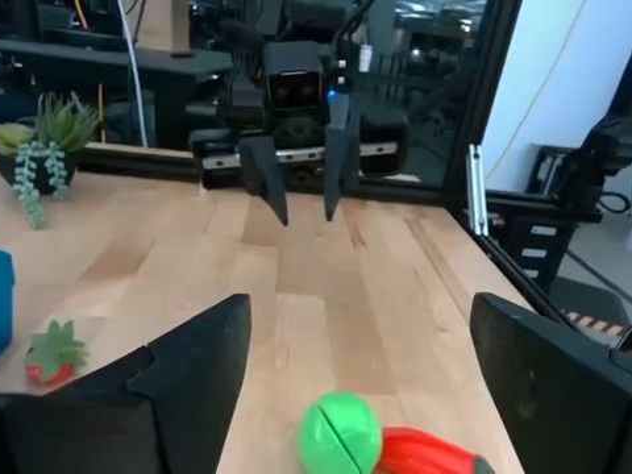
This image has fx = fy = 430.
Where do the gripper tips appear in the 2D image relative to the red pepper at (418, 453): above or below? Above
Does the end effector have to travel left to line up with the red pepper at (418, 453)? No
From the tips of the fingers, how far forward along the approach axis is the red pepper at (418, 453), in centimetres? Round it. 9
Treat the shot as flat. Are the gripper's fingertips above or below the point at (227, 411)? Above
